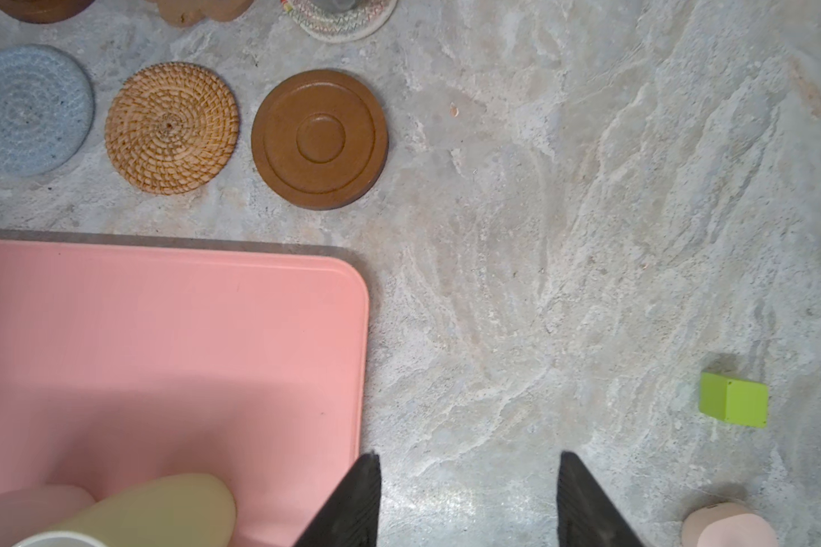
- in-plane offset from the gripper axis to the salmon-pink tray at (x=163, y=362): 22.7 cm left; 11.0 cm down.
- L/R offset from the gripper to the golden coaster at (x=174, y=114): 23.3 cm left.
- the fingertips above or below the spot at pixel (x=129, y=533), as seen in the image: Above.
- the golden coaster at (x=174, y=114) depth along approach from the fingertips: 27.2 cm.
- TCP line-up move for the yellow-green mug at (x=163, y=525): 16.7 cm left; 13.4 cm down.
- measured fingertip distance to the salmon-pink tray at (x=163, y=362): 30.4 cm.
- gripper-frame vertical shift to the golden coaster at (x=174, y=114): 4.8 cm up.
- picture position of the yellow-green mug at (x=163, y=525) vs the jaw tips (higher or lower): Lower.
